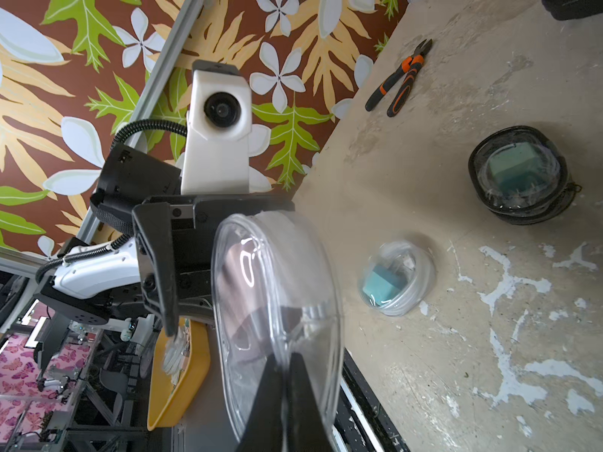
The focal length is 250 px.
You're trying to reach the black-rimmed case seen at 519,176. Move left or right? Easy: right.
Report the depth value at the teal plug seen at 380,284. It's 0.357 metres away.
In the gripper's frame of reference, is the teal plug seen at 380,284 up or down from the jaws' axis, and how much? The gripper should go 0.142 metres down.
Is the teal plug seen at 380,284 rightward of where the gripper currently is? Yes.
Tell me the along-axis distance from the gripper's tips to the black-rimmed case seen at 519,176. 0.208 metres in the pointing direction.
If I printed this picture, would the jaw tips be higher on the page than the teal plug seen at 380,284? No.
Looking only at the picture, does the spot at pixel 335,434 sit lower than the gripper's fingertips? Yes.
